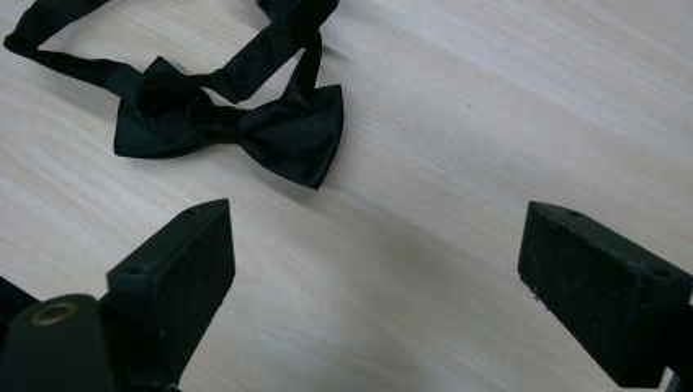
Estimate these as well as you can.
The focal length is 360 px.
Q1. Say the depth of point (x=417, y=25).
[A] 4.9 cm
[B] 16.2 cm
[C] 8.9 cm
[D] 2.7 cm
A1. B

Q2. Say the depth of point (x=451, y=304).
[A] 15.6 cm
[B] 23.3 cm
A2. A

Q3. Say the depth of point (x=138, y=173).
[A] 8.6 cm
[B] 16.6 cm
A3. B

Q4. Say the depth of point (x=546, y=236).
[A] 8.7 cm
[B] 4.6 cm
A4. A

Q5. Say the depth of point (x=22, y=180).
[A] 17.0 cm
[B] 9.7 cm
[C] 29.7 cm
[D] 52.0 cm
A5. A

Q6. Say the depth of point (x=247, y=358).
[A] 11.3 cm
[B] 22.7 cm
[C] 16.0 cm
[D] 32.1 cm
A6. C

